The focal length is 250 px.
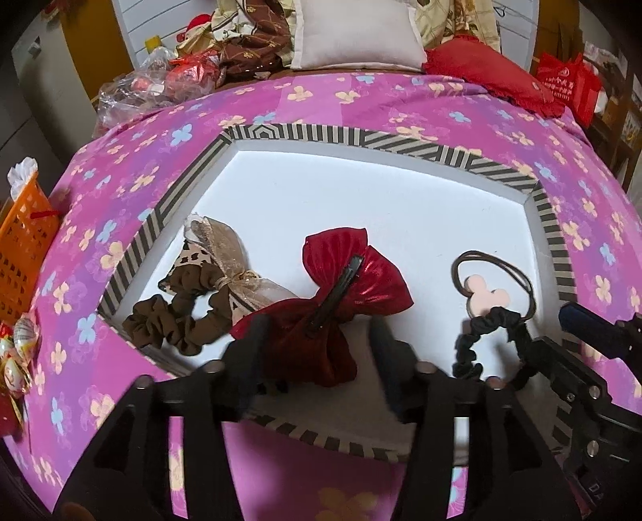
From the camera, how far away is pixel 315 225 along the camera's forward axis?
0.616ft

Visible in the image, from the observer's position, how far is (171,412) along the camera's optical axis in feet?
0.204

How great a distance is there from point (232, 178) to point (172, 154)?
0.153 m

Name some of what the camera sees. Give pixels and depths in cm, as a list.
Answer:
- striped tray [361,138]: 20.2 cm
- red bow clip [341,297]: 13.3 cm
- gauze bow [229,252]: 15.6 cm

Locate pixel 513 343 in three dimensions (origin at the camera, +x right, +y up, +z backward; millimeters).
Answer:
(134, -56, -123)

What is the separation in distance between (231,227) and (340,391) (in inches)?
5.87

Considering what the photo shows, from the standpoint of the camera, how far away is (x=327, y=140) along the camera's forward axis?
214 mm

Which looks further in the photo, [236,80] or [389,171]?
[236,80]

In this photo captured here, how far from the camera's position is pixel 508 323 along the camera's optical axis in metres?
0.117

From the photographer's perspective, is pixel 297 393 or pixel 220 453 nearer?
pixel 220 453

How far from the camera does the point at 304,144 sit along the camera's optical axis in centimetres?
22.6

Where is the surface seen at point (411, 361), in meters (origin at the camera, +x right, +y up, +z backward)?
(0.034, -0.035, -0.079)

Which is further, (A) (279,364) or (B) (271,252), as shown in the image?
(B) (271,252)

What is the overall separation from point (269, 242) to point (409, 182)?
0.134 m

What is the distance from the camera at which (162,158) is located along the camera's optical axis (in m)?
0.289

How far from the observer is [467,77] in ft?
1.263

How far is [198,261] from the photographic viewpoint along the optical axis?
15.7 cm

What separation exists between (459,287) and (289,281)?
0.116 meters
